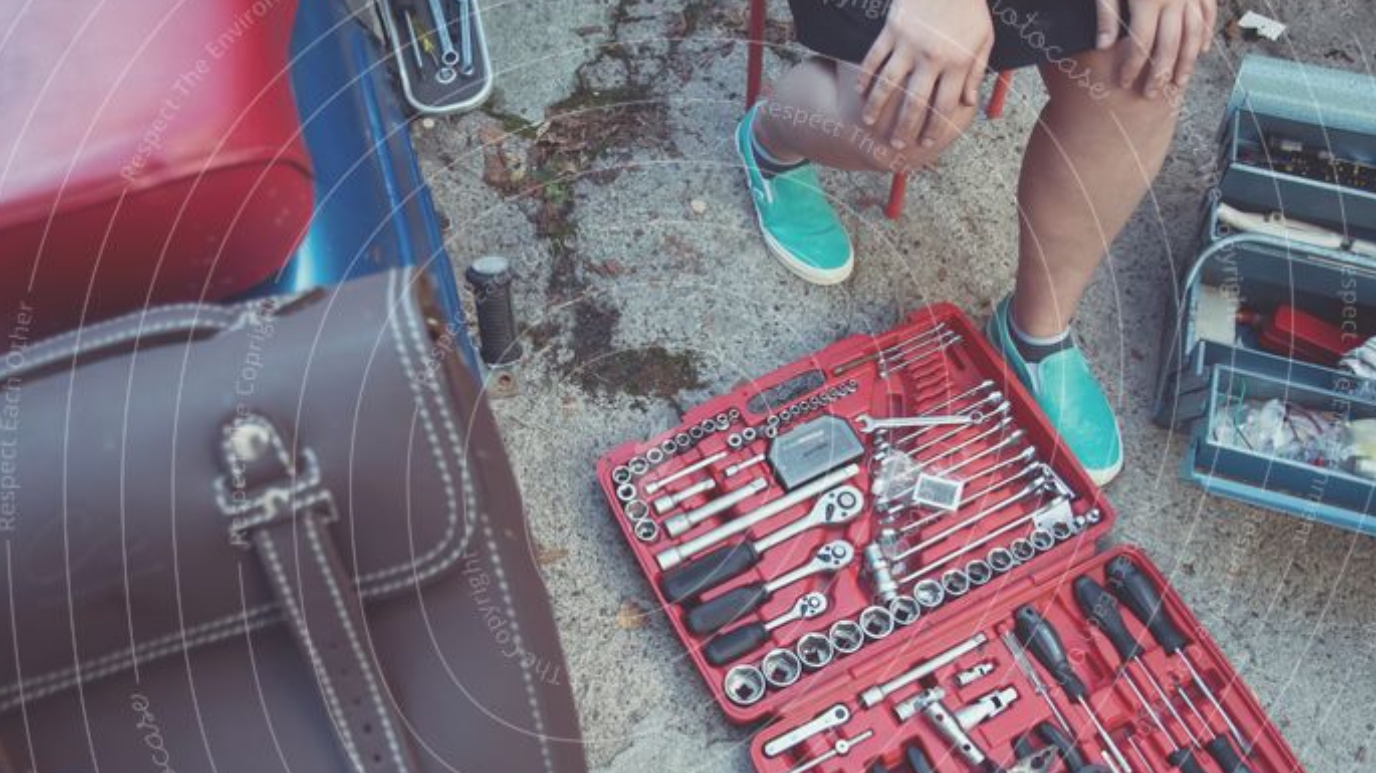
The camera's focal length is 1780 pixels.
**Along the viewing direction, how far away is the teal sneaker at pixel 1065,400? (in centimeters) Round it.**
183 cm.

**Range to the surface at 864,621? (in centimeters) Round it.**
169 cm.

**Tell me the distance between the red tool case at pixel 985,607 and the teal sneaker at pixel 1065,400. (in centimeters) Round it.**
27 cm.

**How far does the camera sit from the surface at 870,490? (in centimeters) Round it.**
175 cm.

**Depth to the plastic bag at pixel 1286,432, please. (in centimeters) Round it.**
175 cm.

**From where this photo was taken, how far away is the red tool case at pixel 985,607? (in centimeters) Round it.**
169 cm.

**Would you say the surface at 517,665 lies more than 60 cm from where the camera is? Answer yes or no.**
Yes.

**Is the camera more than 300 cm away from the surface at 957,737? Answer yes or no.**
No.

